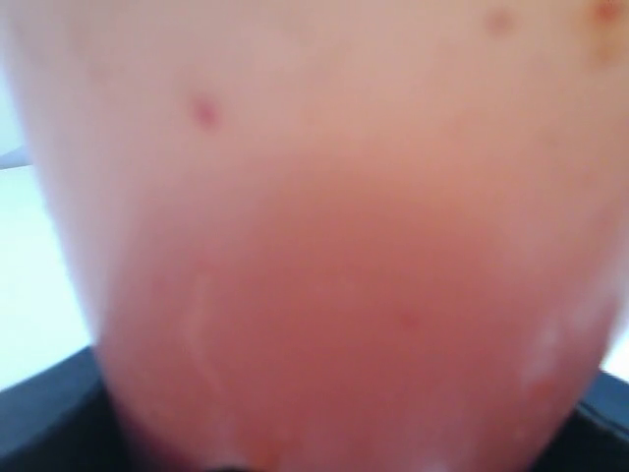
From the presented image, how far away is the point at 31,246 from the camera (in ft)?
1.05

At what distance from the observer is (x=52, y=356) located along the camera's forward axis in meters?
0.25

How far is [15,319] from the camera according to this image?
271mm

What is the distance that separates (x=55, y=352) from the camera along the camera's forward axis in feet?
0.84

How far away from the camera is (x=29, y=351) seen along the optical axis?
0.835 feet

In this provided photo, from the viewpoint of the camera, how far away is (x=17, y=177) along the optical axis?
0.38m

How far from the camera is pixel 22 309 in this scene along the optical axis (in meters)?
0.28

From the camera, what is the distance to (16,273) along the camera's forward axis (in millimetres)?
298

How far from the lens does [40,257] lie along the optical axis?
0.31m
